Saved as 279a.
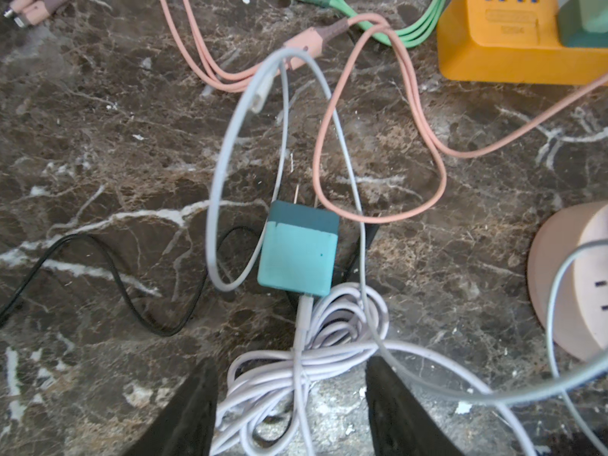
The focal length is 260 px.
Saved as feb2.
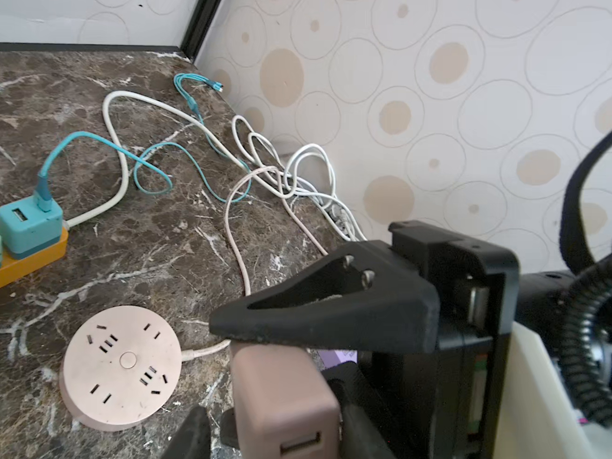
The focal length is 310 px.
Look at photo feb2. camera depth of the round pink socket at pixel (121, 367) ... 259 millimeters
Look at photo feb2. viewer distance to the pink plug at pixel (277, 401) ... 85 millimeters
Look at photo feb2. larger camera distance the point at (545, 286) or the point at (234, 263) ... the point at (234, 263)
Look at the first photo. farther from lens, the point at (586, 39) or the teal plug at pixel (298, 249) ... the point at (586, 39)
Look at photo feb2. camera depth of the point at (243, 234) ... 488 millimeters
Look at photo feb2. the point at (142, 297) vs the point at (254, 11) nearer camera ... the point at (142, 297)
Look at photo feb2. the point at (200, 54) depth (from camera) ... 731 millimeters
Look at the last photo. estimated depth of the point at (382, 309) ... 102 millimeters
